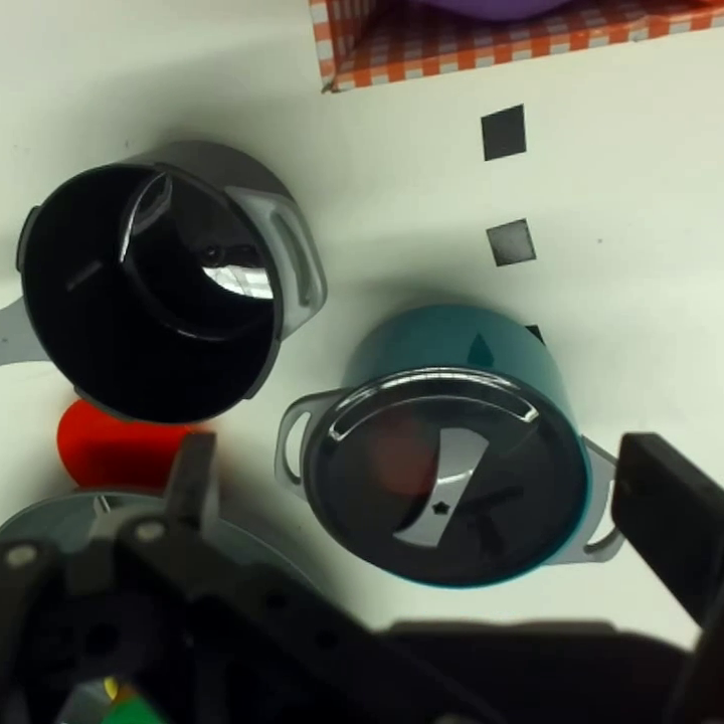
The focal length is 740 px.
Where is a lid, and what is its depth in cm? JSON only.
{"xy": [442, 466], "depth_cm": 28.8}
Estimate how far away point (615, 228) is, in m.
0.324
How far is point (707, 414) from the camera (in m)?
0.353
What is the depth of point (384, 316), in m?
0.368
